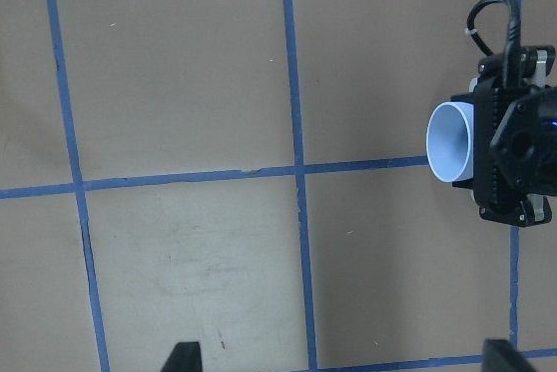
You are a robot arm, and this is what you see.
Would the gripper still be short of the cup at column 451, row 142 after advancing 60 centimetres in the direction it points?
Nope.

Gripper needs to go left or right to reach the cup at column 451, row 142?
Hmm, right.

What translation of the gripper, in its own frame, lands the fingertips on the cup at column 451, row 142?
Go 11.7 centimetres to the right, 6.7 centimetres up and 30.4 centimetres forward.

